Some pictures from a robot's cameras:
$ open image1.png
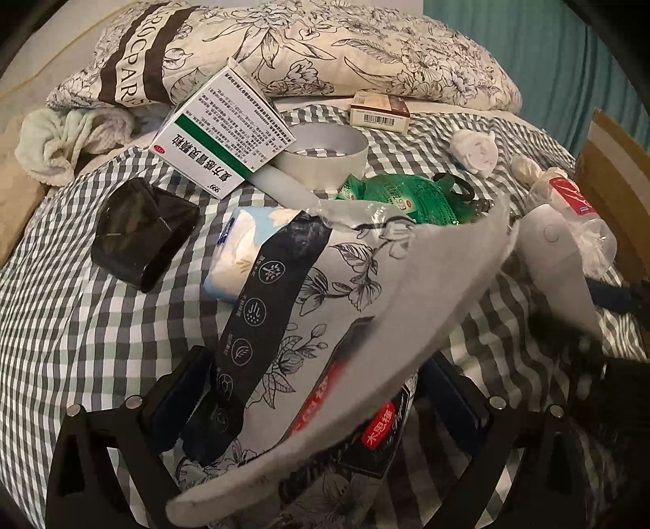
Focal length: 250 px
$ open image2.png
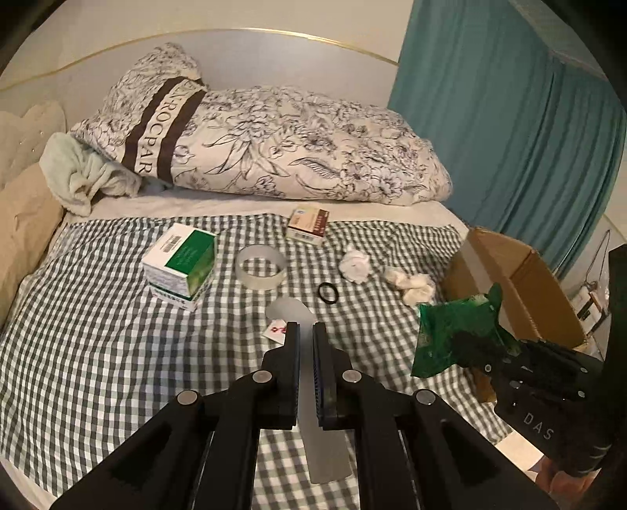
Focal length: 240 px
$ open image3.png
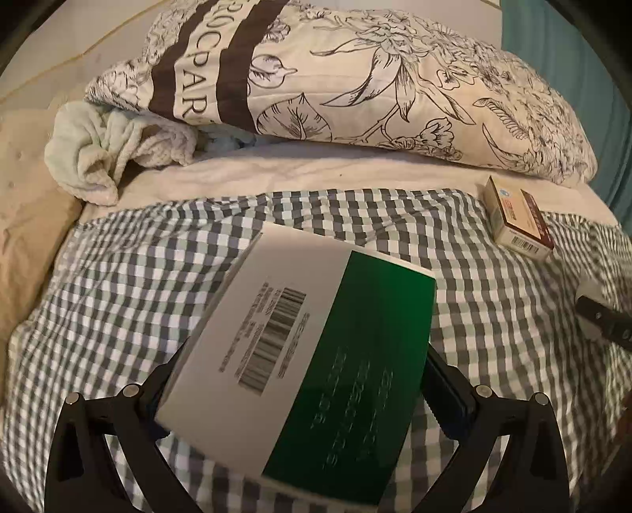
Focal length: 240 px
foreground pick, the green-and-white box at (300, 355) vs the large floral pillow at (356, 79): green-and-white box
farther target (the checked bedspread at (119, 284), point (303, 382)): checked bedspread at (119, 284)
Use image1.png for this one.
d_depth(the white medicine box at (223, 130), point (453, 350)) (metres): 0.031
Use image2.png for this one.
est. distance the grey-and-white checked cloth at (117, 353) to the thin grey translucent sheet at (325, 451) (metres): 0.292
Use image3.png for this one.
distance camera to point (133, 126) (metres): 0.252
